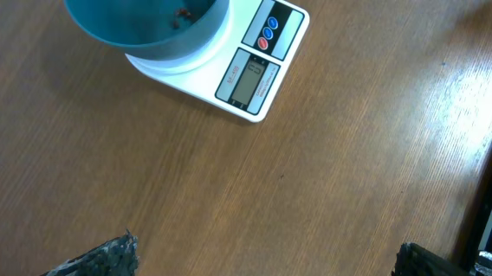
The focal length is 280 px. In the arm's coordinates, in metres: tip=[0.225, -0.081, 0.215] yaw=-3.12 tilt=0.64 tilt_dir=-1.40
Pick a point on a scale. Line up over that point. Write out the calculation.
Scale: pixel (230, 73)
Going straight down, the gripper lands at: (291, 220)
Offset right in the picture ≈ -0.070 m
Offset up in the picture ≈ 0.169 m
Picture right, in the arm's axes = (cos(yaw), sin(yaw)) = (cos(-3.12), sin(-3.12)) = (-1.000, -0.022)
Picture up, in the arm's axes = (-sin(yaw), cos(yaw)) = (0.022, -1.000)
Move = offset right × picture right + offset up × picture up = -0.070 × (-1.000, -0.022) + 0.169 × (0.022, -1.000) = (0.074, -0.167) m
Target = tip + move = (0.225, -0.081) + (0.074, -0.167) = (0.299, -0.248) m
Length of the move = √(0.074² + (-0.167)²) = 0.183 m
Lined up to begin with (within 0.02 m)? 0.183 ≥ 0.02, so no
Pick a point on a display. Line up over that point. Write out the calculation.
Display: pixel (254, 72)
Going straight down, the gripper lands at: (291, 220)
Offset right in the picture ≈ -0.043 m
Offset up in the picture ≈ 0.171 m
Picture right, in the arm's axes = (cos(yaw), sin(yaw)) = (cos(-3.12), sin(-3.12)) = (-1.000, -0.022)
Picture up, in the arm's axes = (-sin(yaw), cos(yaw)) = (0.022, -1.000)
Move = offset right × picture right + offset up × picture up = -0.043 × (-1.000, -0.022) + 0.171 × (0.022, -1.000) = (0.047, -0.170) m
Target = tip + move = (0.225, -0.081) + (0.047, -0.170) = (0.272, -0.251) m
Length of the move = √(0.047² + (-0.170)²) = 0.176 m
Lined up to begin with (within 0.02 m)? 0.176 ≥ 0.02, so no
